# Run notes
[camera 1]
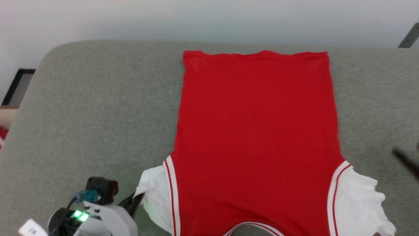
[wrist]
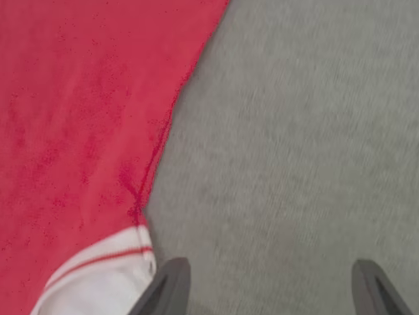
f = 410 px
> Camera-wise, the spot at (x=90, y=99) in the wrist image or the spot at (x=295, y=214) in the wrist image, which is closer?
The spot at (x=295, y=214) in the wrist image
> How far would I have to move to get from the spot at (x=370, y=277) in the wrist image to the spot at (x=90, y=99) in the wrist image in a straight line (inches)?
7.1 inches
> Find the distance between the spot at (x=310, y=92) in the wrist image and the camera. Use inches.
8.4 inches
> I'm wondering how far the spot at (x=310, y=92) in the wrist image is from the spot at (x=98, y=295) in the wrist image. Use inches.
5.6 inches
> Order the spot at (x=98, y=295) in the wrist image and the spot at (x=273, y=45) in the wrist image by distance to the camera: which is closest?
The spot at (x=98, y=295) in the wrist image
